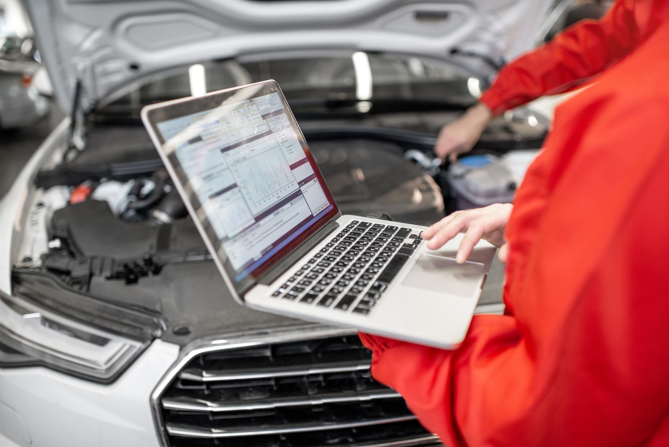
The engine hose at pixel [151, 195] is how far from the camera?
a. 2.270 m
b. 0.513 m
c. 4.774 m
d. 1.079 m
d. 1.079 m

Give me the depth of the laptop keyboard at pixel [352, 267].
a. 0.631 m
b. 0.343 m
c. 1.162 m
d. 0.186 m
a. 0.631 m

